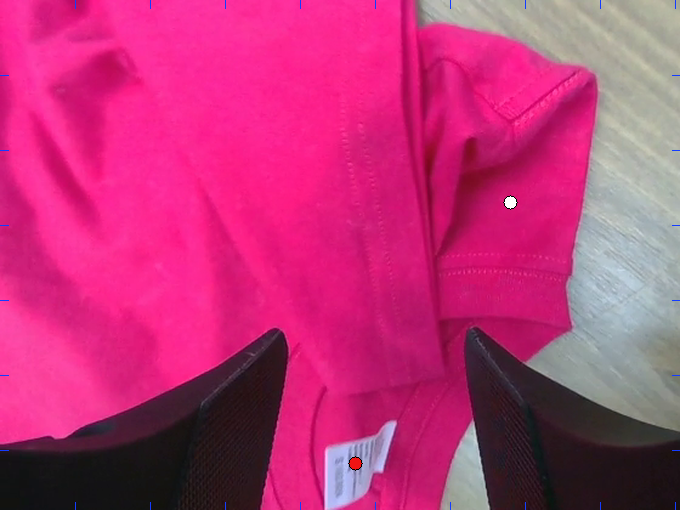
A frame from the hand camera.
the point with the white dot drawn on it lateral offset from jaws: 5.1 cm right.
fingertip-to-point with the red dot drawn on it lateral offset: 0.9 cm left.
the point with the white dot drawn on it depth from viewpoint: 17.9 cm.
